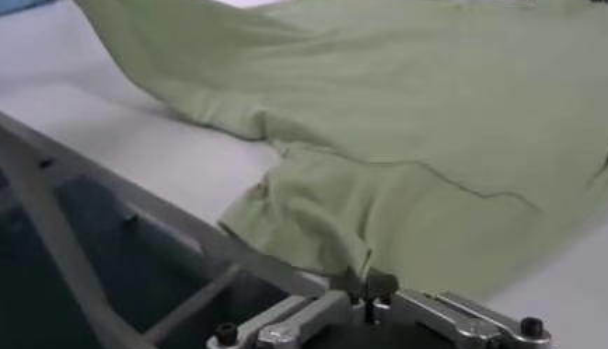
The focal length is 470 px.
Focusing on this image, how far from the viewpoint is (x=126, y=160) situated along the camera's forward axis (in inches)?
14.21

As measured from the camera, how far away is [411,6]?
62.1 centimetres

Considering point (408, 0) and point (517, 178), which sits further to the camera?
point (408, 0)

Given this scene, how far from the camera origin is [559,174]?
10.82 inches

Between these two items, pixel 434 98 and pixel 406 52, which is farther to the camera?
pixel 406 52

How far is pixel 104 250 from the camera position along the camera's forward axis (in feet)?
4.426

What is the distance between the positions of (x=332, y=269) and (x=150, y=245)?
1.172m

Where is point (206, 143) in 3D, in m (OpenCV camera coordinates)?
(-0.074, -0.024, 0.372)

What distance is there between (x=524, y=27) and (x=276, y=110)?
13.02 inches

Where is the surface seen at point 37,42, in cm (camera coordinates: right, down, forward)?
(-37.0, -18.3, 69.0)

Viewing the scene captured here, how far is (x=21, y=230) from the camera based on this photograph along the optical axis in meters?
1.501

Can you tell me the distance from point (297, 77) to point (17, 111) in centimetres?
26.4

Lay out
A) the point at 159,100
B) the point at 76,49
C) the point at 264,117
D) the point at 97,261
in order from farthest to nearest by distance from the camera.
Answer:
the point at 97,261
the point at 76,49
the point at 159,100
the point at 264,117

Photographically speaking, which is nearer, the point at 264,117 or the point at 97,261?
the point at 264,117

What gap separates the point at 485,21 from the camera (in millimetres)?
542

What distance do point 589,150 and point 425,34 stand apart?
0.892ft

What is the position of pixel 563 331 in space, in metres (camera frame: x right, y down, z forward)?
(0.116, 0.070, 0.194)

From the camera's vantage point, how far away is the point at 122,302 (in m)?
1.171

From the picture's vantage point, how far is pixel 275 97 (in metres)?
0.411

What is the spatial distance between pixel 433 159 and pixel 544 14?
38.4cm

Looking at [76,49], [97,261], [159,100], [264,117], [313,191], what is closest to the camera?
[313,191]

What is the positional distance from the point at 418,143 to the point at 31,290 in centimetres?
126.4

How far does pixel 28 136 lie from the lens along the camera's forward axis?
0.444 metres
